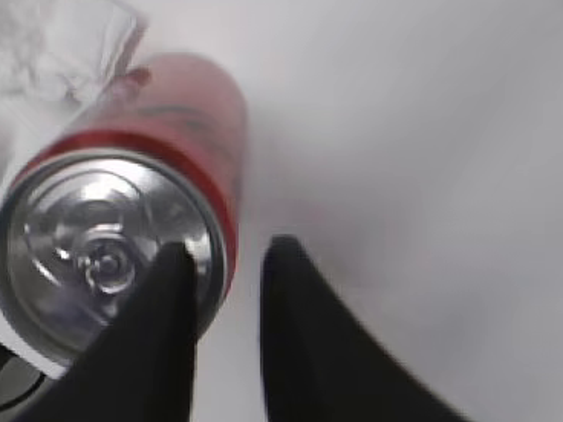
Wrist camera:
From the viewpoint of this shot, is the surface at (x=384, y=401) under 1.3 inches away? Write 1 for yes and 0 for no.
0
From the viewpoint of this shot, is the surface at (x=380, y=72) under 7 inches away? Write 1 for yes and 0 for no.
0
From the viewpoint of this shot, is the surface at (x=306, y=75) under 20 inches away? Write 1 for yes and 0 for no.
1
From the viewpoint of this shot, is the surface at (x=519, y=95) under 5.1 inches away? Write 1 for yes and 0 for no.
0
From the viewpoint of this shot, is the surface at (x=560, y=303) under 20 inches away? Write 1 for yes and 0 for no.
1
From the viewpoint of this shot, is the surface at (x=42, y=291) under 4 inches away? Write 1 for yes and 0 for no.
0
